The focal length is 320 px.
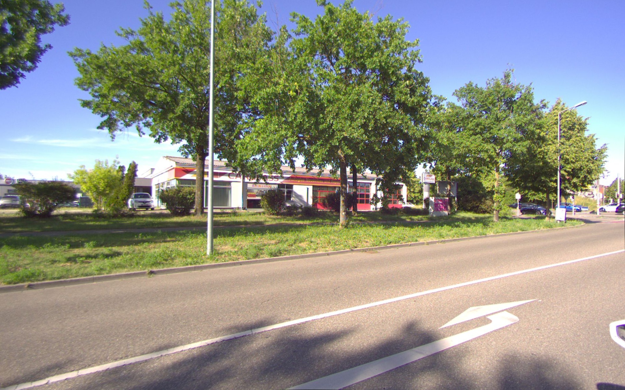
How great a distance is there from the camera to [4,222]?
14.1 m

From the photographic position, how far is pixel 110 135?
69.0 ft

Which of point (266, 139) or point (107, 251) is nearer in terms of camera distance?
point (107, 251)

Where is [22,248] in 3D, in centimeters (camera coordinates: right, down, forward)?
(-753, 128, 826)

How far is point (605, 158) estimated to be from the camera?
24.4 metres

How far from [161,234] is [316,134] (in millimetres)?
7300

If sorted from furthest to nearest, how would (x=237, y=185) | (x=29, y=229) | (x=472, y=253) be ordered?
(x=237, y=185) → (x=29, y=229) → (x=472, y=253)

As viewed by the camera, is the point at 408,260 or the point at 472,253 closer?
the point at 408,260

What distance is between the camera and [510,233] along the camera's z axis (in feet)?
54.1

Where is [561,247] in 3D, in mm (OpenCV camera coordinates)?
(8510, 1662, 11072)

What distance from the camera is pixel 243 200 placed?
105 ft

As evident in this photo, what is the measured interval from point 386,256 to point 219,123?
1018 centimetres

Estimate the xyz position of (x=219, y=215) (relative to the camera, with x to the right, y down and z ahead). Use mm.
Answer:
(-5836, 1095, 19635)

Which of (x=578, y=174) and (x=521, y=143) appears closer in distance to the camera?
(x=521, y=143)

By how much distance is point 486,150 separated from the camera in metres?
19.8

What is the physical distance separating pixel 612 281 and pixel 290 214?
60.9 ft

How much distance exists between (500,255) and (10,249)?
13.0 metres

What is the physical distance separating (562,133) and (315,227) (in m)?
23.9

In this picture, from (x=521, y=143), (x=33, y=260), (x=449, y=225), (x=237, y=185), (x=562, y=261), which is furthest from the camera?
(x=237, y=185)

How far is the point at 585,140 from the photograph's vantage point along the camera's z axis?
2474cm

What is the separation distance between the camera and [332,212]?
82.1 ft

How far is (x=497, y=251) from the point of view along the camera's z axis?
10167 mm

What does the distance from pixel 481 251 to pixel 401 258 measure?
10.2ft
